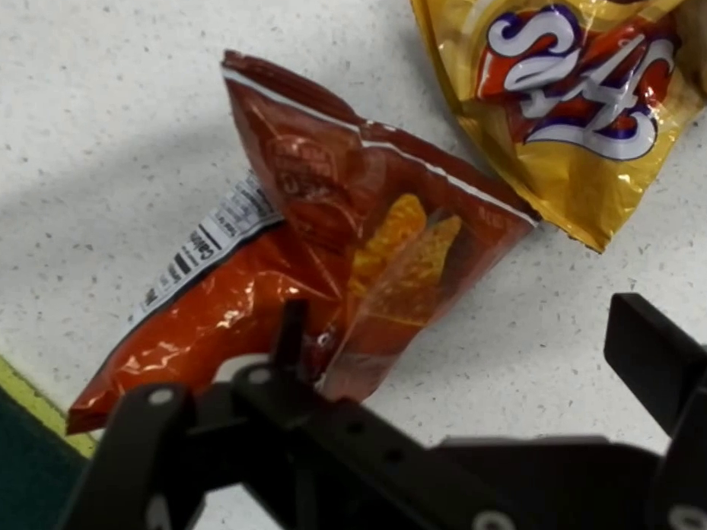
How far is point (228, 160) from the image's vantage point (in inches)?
8.30

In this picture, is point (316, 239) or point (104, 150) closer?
point (316, 239)

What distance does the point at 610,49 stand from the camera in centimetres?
16.8

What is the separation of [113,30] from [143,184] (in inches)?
2.16

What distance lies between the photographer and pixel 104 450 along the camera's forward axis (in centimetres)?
9.4

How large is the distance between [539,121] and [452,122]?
1.41 inches

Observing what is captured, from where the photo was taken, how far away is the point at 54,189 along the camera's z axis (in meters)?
0.215

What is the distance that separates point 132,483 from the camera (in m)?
0.087

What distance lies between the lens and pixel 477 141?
200 mm

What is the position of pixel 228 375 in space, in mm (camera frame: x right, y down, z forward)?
(-31, 27, 137)

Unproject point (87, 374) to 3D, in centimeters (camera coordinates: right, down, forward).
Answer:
(-11.9, 4.9, 25.0)

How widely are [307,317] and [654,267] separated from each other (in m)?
0.162

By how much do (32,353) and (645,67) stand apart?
263 mm

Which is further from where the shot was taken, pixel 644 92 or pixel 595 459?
pixel 644 92

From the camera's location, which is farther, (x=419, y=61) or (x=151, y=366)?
(x=419, y=61)

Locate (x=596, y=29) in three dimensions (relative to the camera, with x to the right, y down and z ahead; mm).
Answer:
(73, -71, 167)

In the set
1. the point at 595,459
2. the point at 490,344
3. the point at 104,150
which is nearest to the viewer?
the point at 595,459

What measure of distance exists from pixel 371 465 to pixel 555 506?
2.8cm

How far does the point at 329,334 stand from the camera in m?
0.154

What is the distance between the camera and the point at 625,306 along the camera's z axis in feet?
0.492

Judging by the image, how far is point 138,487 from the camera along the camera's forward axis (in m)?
0.086

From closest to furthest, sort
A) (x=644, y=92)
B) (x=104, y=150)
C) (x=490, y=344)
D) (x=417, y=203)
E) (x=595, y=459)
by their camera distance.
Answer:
1. (x=595, y=459)
2. (x=417, y=203)
3. (x=644, y=92)
4. (x=104, y=150)
5. (x=490, y=344)

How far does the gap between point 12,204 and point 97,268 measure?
0.127 ft
